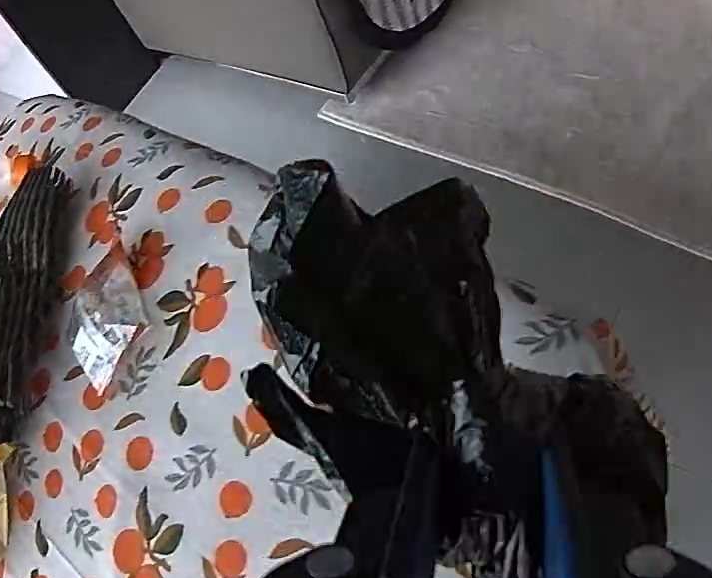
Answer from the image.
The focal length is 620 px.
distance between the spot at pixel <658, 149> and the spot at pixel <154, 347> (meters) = 0.996
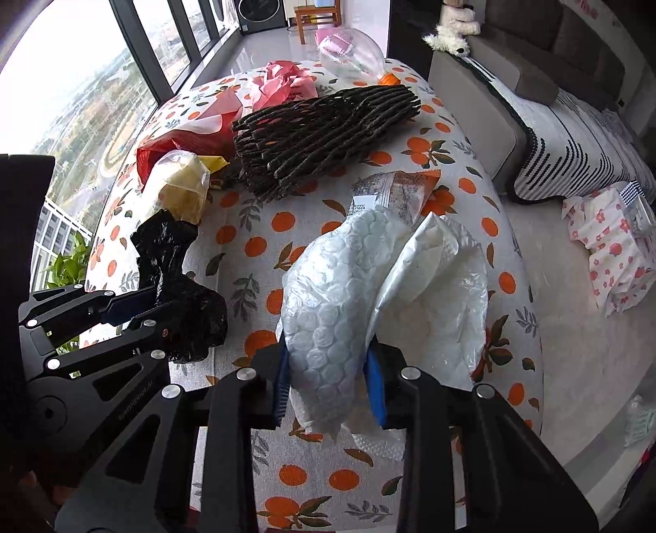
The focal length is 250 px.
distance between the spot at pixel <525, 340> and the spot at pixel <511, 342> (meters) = 0.019
